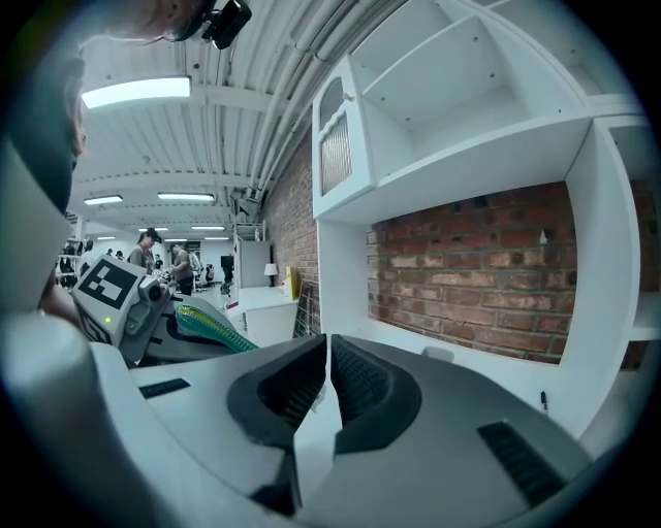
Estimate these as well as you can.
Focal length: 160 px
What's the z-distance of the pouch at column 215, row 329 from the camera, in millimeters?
126 mm.

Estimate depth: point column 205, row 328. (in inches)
4.8 in.

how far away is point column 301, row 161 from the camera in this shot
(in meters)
1.518 m.

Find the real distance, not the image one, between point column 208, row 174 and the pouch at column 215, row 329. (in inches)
128.5 in.

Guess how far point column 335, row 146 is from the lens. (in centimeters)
44.3 cm.

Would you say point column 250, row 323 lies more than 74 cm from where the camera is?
Yes.

